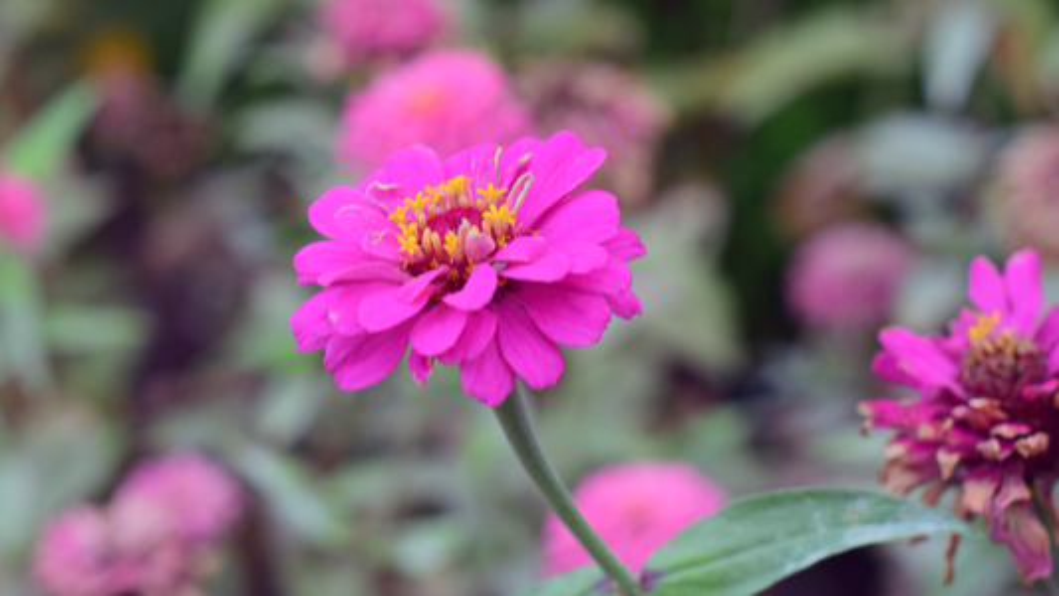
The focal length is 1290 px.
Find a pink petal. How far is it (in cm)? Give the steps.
Pixel: (565, 312)
Endpoints: (511, 293), (605, 328)
Apparent size = √((605 - 511)² + (328 - 293)²) = 100 px
Actual size ≈ 1.8 cm
Distance = focal length · actual size / apparent size = 1290 · 1.8 / 100 = 23.2 cm
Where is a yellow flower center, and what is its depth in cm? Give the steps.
Pixel: (453, 227)
Endpoints: (400, 241), (517, 207)
Apparent size = √((517 - 400)² + (241 - 207)²) = 122 px
Actual size ≈ 2.4 cm
Distance = focal length · actual size / apparent size = 1290 · 2.4 / 122 = 25.4 cm
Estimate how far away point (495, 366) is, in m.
0.22
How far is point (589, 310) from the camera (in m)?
0.23
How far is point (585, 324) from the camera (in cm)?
22.6
